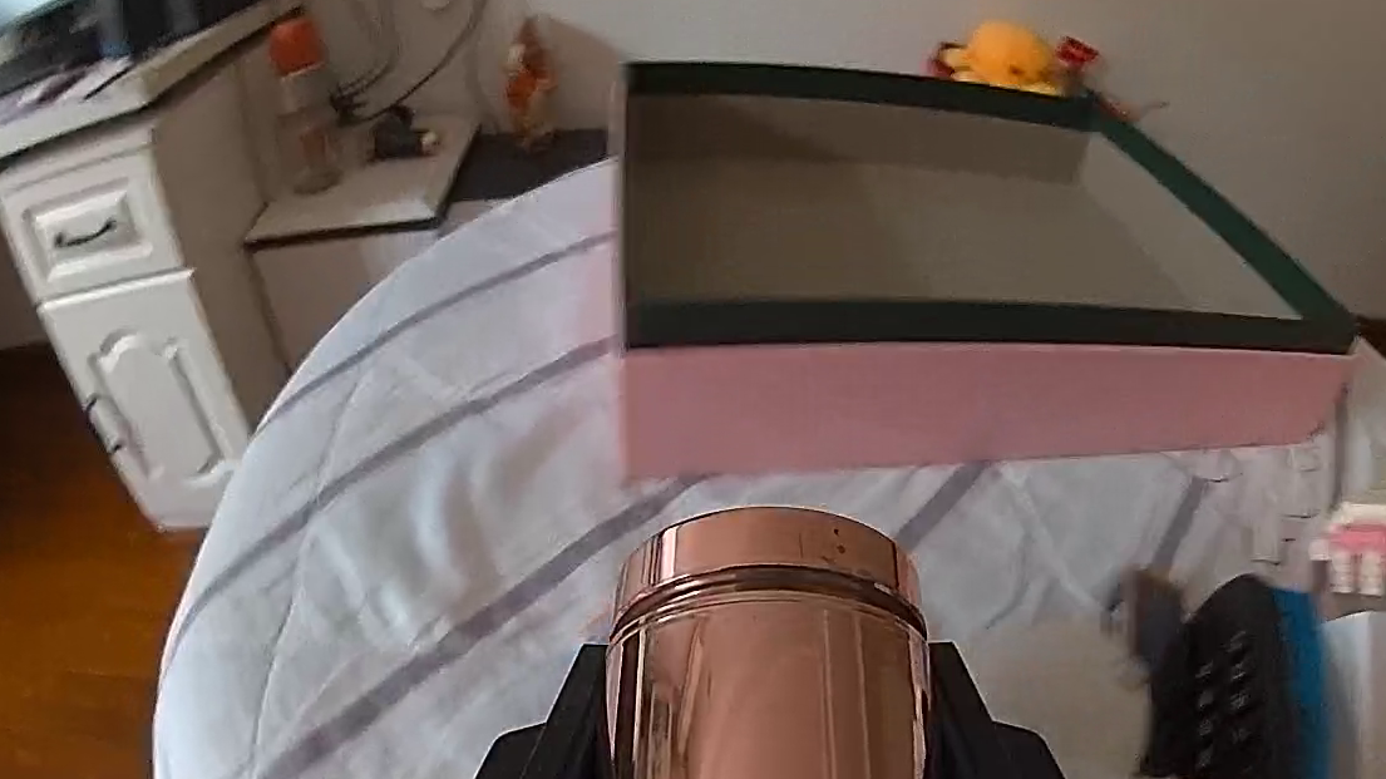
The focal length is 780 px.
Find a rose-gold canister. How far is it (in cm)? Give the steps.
Location: (768, 634)
Endpoints: (608, 720), (925, 720)
Size in pixels = 925 - 608 = 317 px
Actual size ≈ 3.9 cm
Distance = focal length * actual size / size in pixels = 780 * 3.9 / 317 = 9.6 cm
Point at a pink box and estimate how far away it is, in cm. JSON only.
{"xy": [858, 265], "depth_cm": 30.9}
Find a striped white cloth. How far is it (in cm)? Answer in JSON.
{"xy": [419, 537], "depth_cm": 19.3}
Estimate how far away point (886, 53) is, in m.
1.215
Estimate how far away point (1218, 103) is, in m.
1.333
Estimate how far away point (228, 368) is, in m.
0.864
